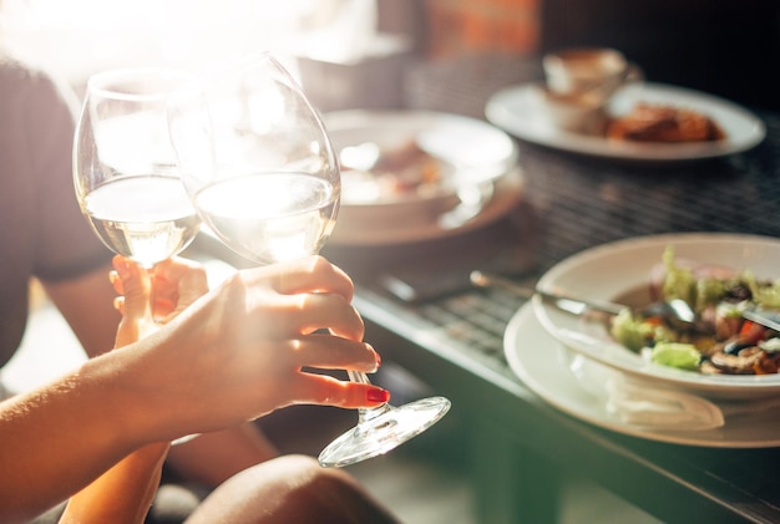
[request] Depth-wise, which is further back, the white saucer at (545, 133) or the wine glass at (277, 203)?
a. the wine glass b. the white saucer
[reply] b. the white saucer
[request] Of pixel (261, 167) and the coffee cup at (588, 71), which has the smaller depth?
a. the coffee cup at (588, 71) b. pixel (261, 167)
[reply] b. pixel (261, 167)
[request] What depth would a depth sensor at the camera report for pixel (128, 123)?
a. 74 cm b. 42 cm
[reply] a. 74 cm
